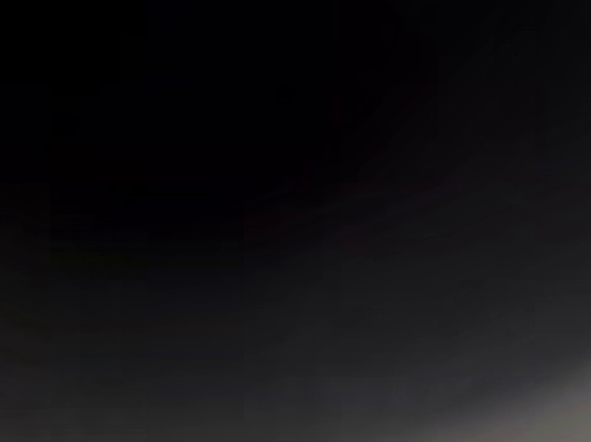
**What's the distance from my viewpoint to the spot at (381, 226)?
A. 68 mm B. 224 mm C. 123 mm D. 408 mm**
C

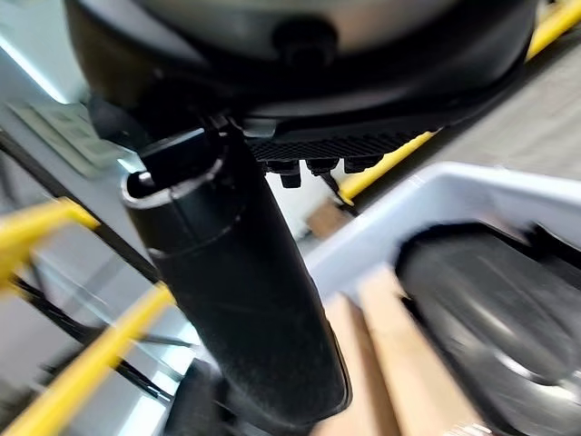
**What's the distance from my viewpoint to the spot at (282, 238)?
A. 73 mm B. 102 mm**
A

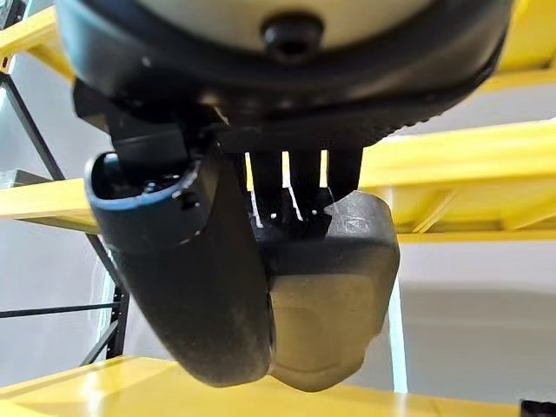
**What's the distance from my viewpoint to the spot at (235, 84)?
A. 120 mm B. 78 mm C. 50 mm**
C

